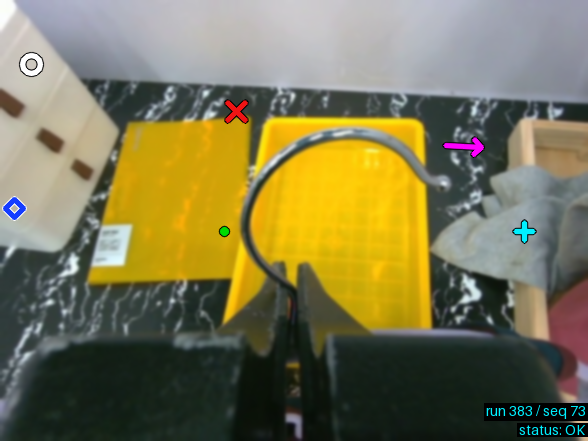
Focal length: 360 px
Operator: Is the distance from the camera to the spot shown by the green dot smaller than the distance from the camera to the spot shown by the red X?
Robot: Yes.
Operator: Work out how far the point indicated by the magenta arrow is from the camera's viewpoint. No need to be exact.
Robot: 582 mm or so.
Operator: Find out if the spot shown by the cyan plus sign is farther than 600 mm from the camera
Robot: No.
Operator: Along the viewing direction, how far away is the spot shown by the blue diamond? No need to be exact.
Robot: 497 mm, roughly.
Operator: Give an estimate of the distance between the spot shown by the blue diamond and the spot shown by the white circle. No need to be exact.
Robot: My estimate is 202 mm.
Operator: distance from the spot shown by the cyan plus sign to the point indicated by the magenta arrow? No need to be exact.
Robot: Estimated: 186 mm.
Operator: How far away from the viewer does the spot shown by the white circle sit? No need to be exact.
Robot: 499 mm or so.
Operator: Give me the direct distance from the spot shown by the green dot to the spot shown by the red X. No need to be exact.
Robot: They're about 253 mm apart.
